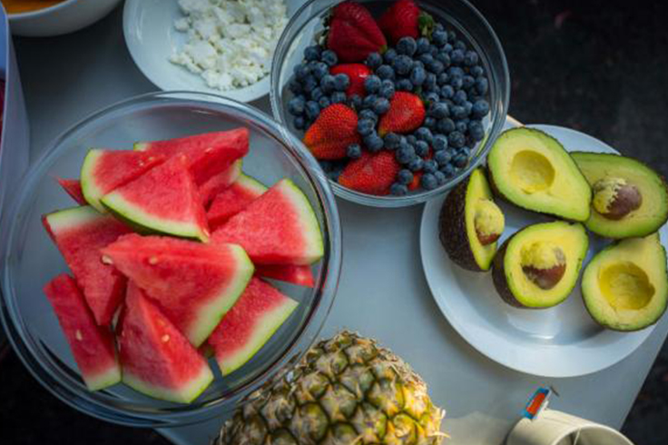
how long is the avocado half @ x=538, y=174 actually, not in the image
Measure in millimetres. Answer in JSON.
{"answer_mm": 105}

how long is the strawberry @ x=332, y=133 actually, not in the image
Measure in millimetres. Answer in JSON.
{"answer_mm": 51}

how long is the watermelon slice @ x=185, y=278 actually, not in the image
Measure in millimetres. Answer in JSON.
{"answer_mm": 106}

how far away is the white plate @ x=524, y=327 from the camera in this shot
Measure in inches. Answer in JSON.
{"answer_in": 36.3}

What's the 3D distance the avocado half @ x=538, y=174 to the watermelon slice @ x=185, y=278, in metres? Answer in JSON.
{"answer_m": 0.357}

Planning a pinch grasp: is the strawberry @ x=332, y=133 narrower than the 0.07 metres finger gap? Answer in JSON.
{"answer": true}

